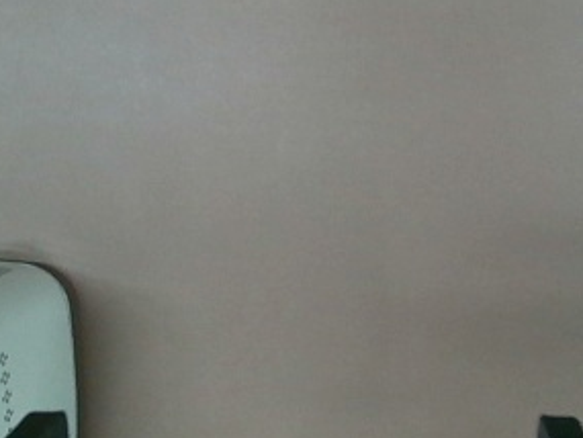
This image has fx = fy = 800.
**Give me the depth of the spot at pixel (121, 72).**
0.673 meters.

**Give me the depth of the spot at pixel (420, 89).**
0.654 meters.

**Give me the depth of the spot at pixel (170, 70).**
0.669 meters.

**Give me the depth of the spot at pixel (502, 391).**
0.678 meters.

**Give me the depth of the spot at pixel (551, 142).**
0.650 meters.

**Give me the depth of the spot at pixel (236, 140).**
0.671 meters.

